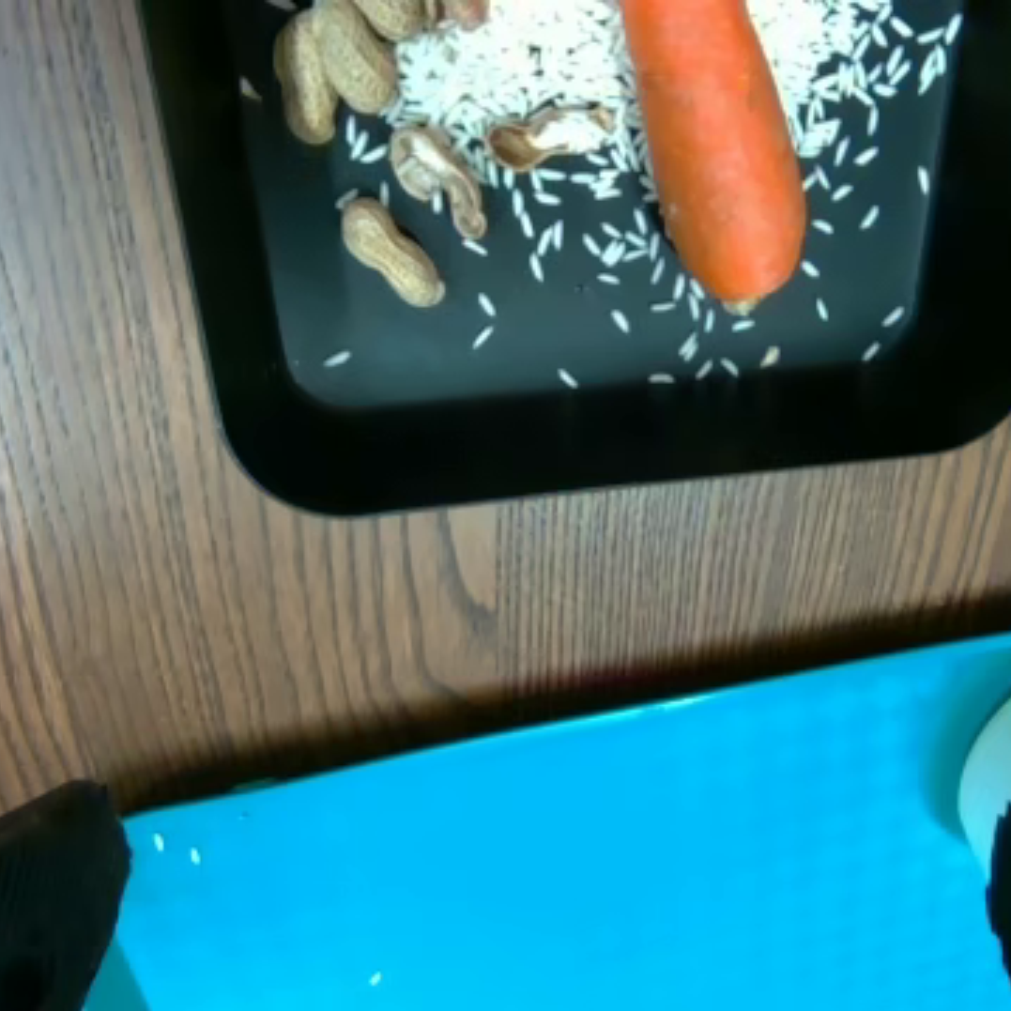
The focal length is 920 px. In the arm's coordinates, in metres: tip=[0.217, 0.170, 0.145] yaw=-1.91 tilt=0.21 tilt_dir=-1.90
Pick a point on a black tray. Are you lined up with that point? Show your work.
Black tray: at (454, 423)
Going straight down, the gripper lands at: (431, 383)
Gap right in the picture ~ 0.004 m
Gap up in the picture ~ -0.009 m
Picture right, in the arm's axes = (cos(yaw), sin(yaw)) = (cos(-1.91), sin(-1.91)) = (-0.333, -0.943)
Picture up, in the arm's axes = (-sin(yaw), cos(yaw)) = (0.943, -0.333)
Move = gap right * picture right + gap up * picture up = 0.004 * (-0.333, -0.943) + (-0.009) * (0.943, -0.333) = (-0.010, -0.001) m
New position = tip + move = (0.217, 0.170) + (-0.010, -0.001) = (0.207, 0.169) m
Length of the move = sqrt((-0.010)**2 + (-0.001)**2) = 0.010 m
Lined up (within 0.02 m)? 0.010 < 0.02, so yes
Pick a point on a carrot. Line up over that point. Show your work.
Carrot: at (716, 125)
Going straight down, the gripper lands at: (431, 383)
Gap right in the picture ~ 0.058 m
Gap up in the picture ~ 0.062 m
Picture right, in the arm's axes = (cos(yaw), sin(yaw)) = (cos(-1.91), sin(-1.91)) = (-0.333, -0.943)
Picture up, in the arm's axes = (-sin(yaw), cos(yaw)) = (0.943, -0.333)
Move = gap right * picture right + gap up * picture up = 0.058 * (-0.333, -0.943) + 0.062 * (0.943, -0.333) = (0.039, -0.075) m
New position = tip + move = (0.217, 0.170) + (0.039, -0.075) = (0.256, 0.095) m
Length of the move = sqrt(0.039**2 + (-0.075)**2) = 0.085 m
Lined up already (within 0.02 m)? 0.085 >= 0.02, so no
